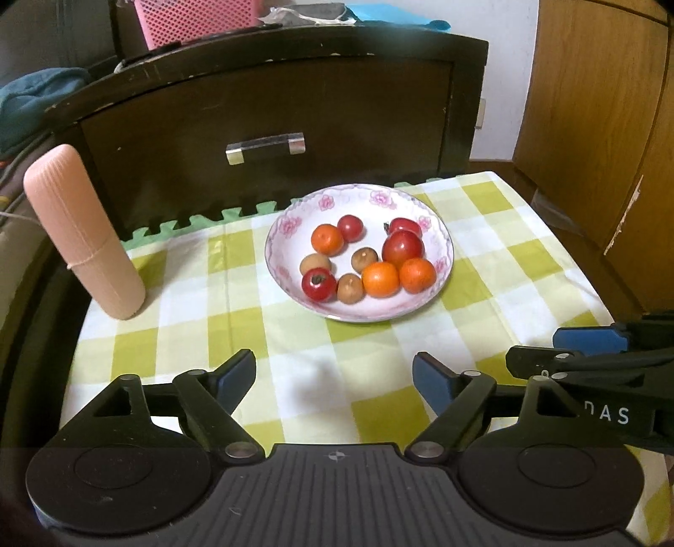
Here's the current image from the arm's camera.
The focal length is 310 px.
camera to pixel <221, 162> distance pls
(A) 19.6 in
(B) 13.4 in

B

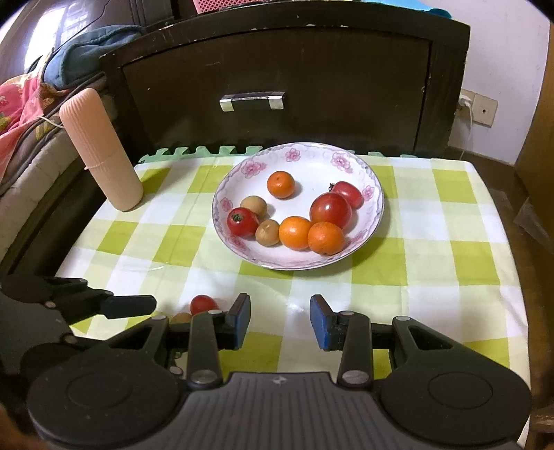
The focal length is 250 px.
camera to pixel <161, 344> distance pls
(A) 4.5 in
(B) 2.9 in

B

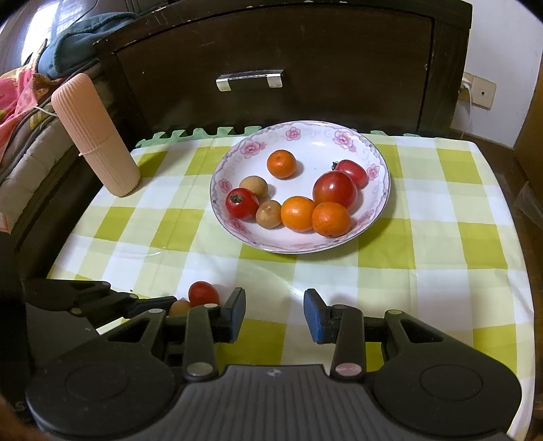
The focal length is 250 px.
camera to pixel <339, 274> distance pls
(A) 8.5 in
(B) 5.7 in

A

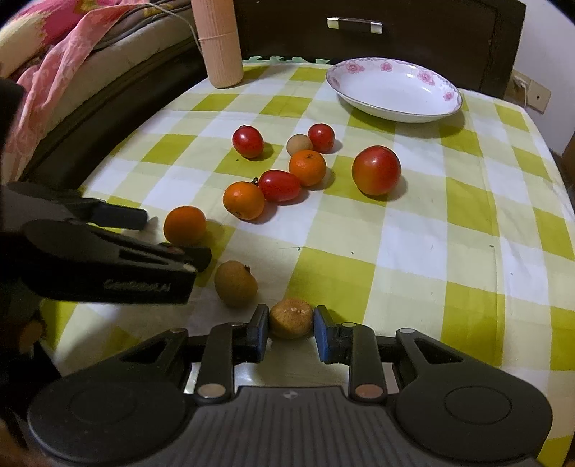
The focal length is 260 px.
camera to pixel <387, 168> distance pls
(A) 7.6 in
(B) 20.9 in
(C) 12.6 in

A

